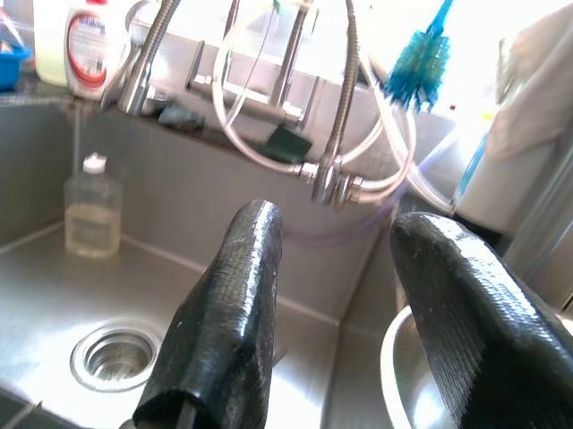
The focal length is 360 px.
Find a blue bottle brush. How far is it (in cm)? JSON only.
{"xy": [423, 63], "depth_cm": 34.8}
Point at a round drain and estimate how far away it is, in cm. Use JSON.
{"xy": [115, 352], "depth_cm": 45.0}
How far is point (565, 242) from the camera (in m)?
0.28
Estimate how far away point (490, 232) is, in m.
0.40
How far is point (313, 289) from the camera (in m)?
0.56
